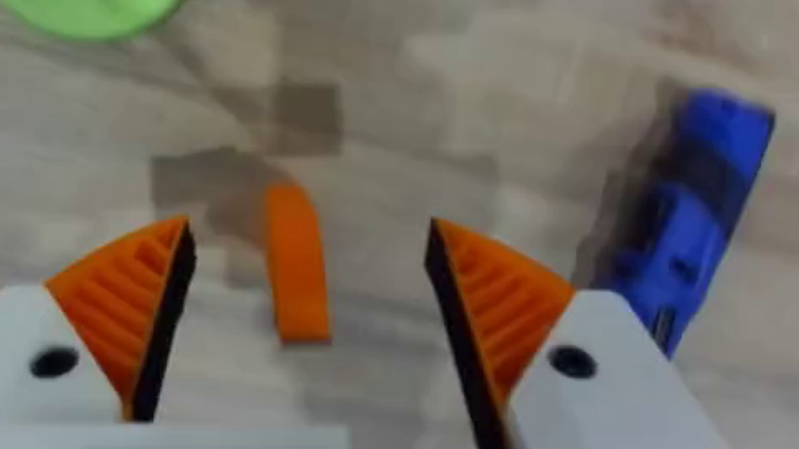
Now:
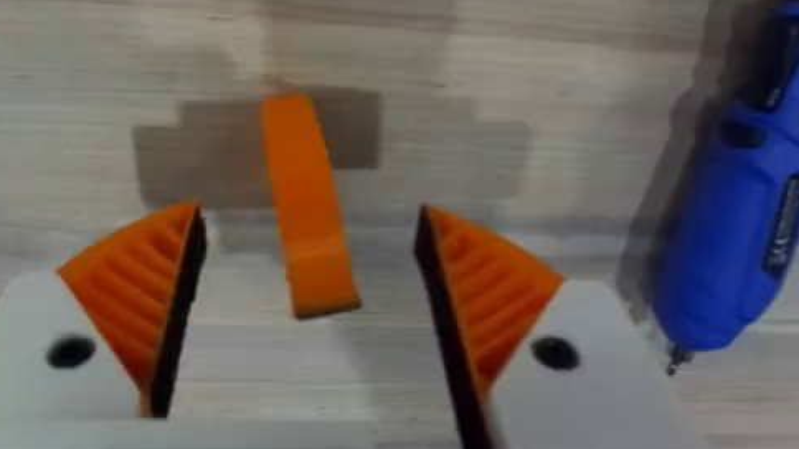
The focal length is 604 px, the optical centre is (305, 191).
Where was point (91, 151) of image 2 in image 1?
[118, 201]
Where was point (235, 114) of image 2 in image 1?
[242, 193]
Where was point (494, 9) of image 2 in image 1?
[453, 148]
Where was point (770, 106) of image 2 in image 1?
[646, 253]
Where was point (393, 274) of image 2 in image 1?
[343, 350]
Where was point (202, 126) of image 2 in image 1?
[213, 197]
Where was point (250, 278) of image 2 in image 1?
[222, 334]
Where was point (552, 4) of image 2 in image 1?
[495, 152]
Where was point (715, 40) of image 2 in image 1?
[611, 201]
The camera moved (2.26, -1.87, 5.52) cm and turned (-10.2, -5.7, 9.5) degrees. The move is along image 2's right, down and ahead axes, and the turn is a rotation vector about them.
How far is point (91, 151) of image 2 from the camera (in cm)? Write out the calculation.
Match in image 1: (118, 201)
Lens distortion: small
Corrected for the turn = (118, 201) rotated by (10.2, 5.7, -9.5) degrees = (176, 120)
Shift in x = 176 - 91 = 85 px
Pixels from centre = 176 - 305 = -129 px
Depth = (focal length · move right - pixels from centre · move ahead) / shift = (604 · 2.26 - (-129) · 5.52) / 85 = (1365.04 - (-712.08)) / 85 = 2077.12 / 85 = 24.4 cm
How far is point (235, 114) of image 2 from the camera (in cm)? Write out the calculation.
Match in image 1: (242, 193)
Lens distortion: small
Corrected for the turn = (242, 193) rotated by (10.2, 5.7, -9.5) degrees = (294, 91)
Shift in x = 294 - 235 = 59 px
Pixels from centre = 294 - 305 = -11 px
Depth = (focal length · move right - pixels from centre · move ahead) / shift = (604 · 2.26 - (-11) · 5.52) / 59 = (1365.04 - (-60.72)) / 59 = 1425.76 / 59 = 24.2 cm
